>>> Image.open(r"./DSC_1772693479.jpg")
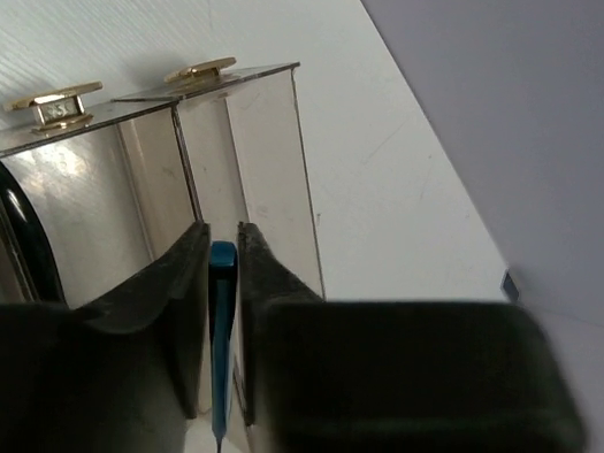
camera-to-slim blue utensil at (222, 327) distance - 13.8 cm
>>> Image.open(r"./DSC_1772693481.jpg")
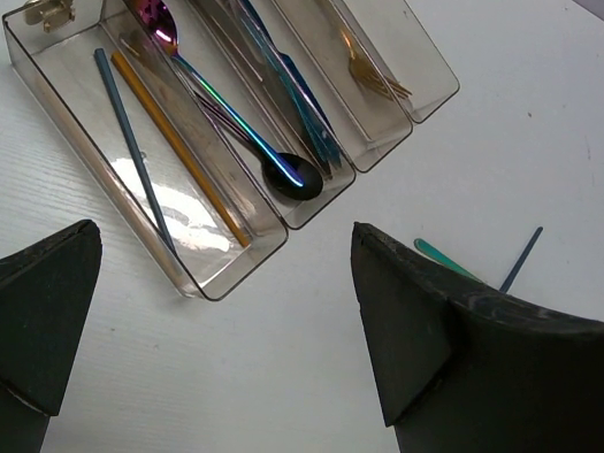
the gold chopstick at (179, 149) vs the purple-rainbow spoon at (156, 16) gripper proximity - the gold chopstick
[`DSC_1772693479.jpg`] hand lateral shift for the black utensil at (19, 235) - left by 9.7 cm
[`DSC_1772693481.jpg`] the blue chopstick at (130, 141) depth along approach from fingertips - 16.4 cm
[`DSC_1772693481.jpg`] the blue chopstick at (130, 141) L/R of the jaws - left
